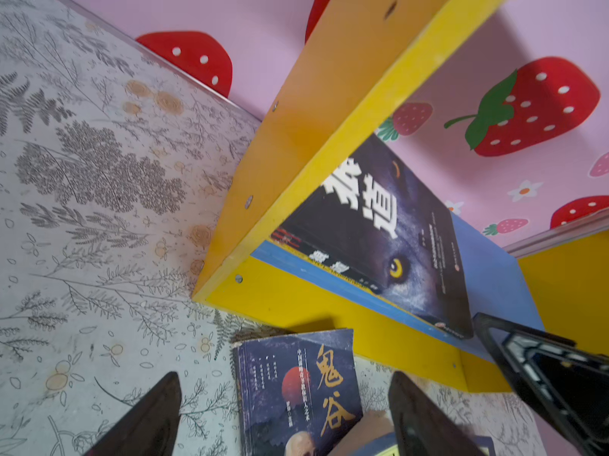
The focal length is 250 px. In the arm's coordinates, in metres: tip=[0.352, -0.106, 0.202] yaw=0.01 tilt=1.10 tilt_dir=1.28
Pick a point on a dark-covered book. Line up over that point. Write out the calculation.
Dark-covered book: pixel (295, 371)
Spot straight below the gripper: (177, 401)
Offset right in the image ≈ 0.118 m
Offset up in the image ≈ 0.027 m
Image right, in the arm's axes = (cos(yaw), sin(yaw)) = (cos(0.01), sin(0.01)) = (1.000, 0.010)
Image up, in the arm's axes = (-sin(yaw), cos(yaw)) = (-0.010, 1.000)
Move = offset right × image right + offset up × image up = 0.118 × (1.000, 0.010) + 0.027 × (-0.010, 1.000) = (0.118, 0.028) m
Target = tip + move = (0.352, -0.106) + (0.118, 0.028) = (0.470, -0.078) m
Distance to move = √(0.118² + 0.028²) = 0.121 m
Lined up before moving (within 0.02 m)? 0.121 ≥ 0.02, so no
